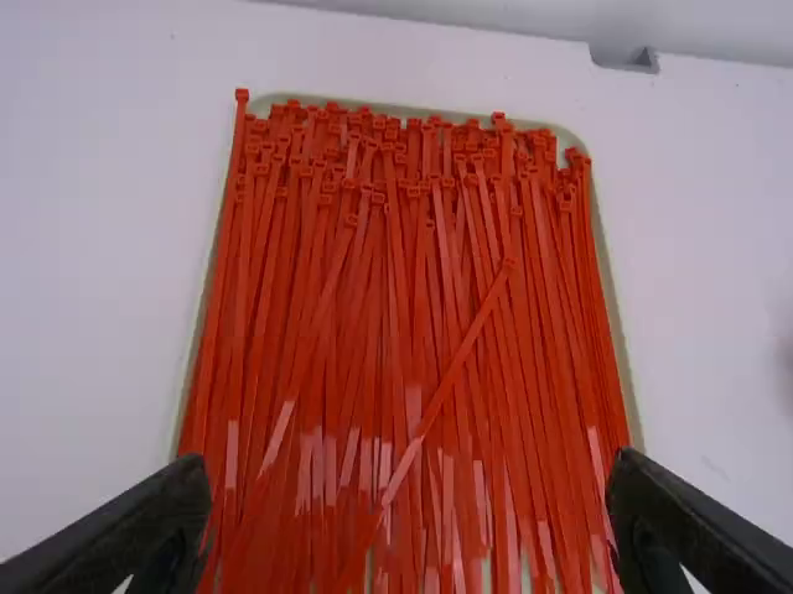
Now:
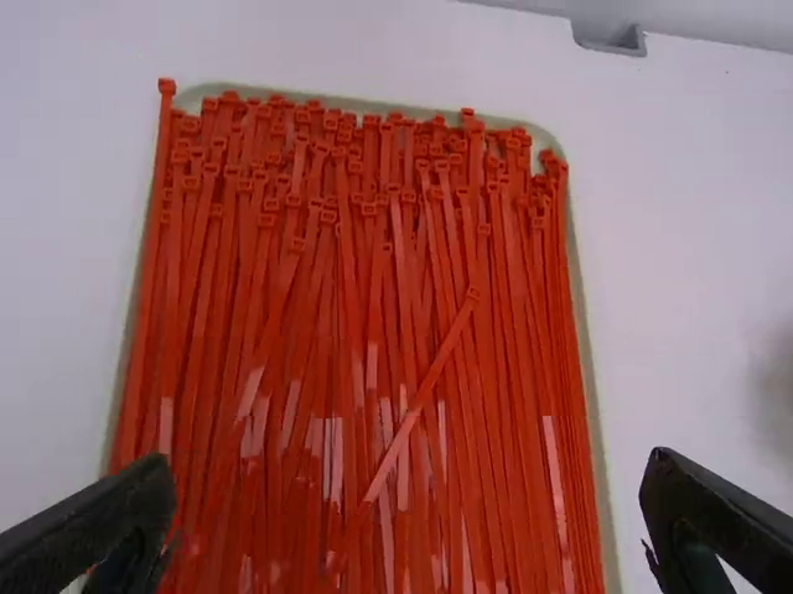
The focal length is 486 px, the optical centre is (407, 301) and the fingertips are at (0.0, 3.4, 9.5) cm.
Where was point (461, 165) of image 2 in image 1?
[494, 157]
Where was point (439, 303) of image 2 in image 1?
[478, 274]
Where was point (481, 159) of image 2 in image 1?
[512, 154]
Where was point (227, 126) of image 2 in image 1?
[290, 127]
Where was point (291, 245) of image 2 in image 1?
[346, 220]
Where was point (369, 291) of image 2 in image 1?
[415, 261]
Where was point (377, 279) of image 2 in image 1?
[421, 251]
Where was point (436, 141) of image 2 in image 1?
[471, 139]
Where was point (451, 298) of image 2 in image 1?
[489, 270]
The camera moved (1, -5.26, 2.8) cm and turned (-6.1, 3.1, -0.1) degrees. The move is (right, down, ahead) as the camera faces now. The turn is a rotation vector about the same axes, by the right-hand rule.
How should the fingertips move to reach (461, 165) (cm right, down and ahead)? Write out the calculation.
Same point in image 1: (494, 157)
Lens distortion: small
Corrected for the turn = (494, 157) rotated by (6.1, -3.1, 0.1) degrees = (470, 100)
Parallax in y = 100 - 165 = -65 px
Pixels from centre = 100 - 301 = -201 px
Depth = (focal length * move down - pixels from centre * move ahead) / parallax = (486 * (-5.26) - (-201) * 2.8) / (-65) = (-2556.36 - (-562.8)) / (-65) = -1993.56 / (-65) = 30.7 cm
Right of the camera = (x - centre x) * depth / focal length = (461 - 407) * 30.7 / 486 = 3.4 cm
Down from the camera = (y - centre y) * depth / focal length = (165 - 301) * 30.7 / 486 = -8.6 cm
From the fingertips = (right, down, depth) - fingertips = (3.4, -8.6, 30.7) - (0.0, 3.4, 9.5) = (3.4, -12.0, 21.2) cm
Between the fingers? no
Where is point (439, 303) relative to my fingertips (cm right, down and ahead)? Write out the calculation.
Same point in image 1: (478, 274)
Lens distortion: small
Corrected for the turn = (478, 274) rotated by (6.1, -3.1, 0.1) degrees = (452, 222)
Parallax in y = 222 - 303 = -81 px
Pixels from centre = 222 - 301 = -79 px
Depth = (focal length * move down - pixels from centre * move ahead) / parallax = (486 * (-5.26) - (-79) * 2.8) / (-81) = (-2556.36 - (-221.2)) / (-81) = -2335.16 / (-81) = 28.8 cm
Right of the camera = (x - centre x) * depth / focal length = (439 - 407) * 28.8 / 486 = 1.9 cm
Down from the camera = (y - centre y) * depth / focal length = (303 - 301) * 28.8 / 486 = 0.1 cm
From the fingertips = (right, down, depth) - fingertips = (1.9, 0.1, 28.8) - (0.0, 3.4, 9.5) = (1.9, -3.3, 19.3) cm
Between the fingers? no
